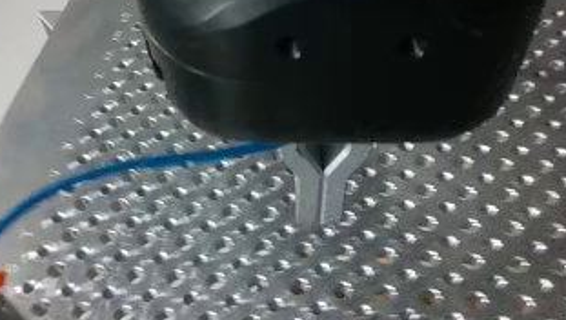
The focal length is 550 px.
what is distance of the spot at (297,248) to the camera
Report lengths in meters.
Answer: Around 0.273 m.
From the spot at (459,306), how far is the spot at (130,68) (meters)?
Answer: Around 0.248 m.
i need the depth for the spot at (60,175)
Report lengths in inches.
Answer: Around 12.1 in.
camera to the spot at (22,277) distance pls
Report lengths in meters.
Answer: Around 0.271 m.
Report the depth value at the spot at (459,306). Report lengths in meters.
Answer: Around 0.249 m.
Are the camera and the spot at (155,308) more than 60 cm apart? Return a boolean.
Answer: False
